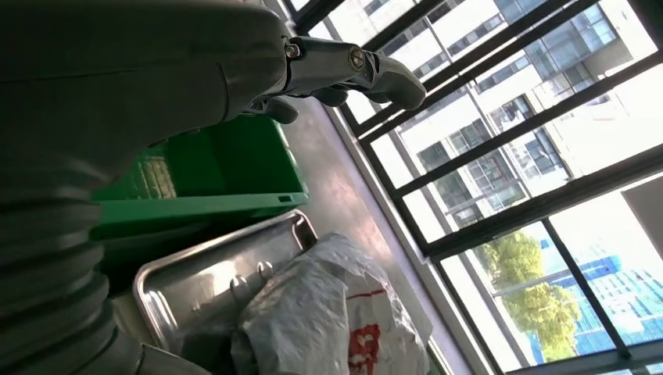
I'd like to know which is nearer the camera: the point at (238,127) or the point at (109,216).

the point at (109,216)

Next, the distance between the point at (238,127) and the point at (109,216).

10.0 inches

